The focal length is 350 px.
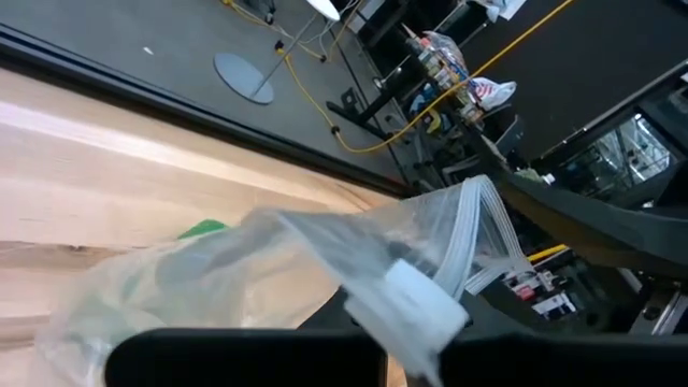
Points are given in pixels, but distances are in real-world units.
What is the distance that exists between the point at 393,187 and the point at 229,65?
1832 mm

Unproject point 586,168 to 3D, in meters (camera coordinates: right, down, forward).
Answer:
(2.106, -0.253, 3.038)

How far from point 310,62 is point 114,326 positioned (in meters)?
3.076

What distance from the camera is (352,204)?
491mm

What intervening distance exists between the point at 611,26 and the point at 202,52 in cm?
311.1

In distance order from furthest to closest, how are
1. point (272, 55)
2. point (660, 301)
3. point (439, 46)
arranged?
point (272, 55), point (439, 46), point (660, 301)

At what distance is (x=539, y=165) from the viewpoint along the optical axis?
3.096 meters

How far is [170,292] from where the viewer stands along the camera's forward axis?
0.236 metres

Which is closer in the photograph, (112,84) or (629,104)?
(112,84)

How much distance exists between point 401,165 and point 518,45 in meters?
1.558

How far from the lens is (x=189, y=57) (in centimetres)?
183.6

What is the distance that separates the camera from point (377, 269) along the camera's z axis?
0.083 meters

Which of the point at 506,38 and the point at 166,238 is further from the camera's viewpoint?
the point at 506,38

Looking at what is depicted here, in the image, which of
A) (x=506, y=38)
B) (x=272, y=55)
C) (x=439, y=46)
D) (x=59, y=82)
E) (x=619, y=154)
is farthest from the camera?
(x=506, y=38)

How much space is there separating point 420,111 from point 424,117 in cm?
7.2

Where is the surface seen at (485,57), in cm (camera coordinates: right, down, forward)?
(133.1, -134.5, 333.5)

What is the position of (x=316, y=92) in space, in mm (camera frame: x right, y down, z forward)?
(-241, -816, 2729)

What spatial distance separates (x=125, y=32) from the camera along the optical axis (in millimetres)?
1595

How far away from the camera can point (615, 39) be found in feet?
9.061

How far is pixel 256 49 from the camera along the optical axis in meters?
2.445

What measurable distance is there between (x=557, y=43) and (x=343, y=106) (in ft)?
6.422

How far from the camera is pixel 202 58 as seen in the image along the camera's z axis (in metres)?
1.919

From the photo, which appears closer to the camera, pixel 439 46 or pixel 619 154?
pixel 439 46
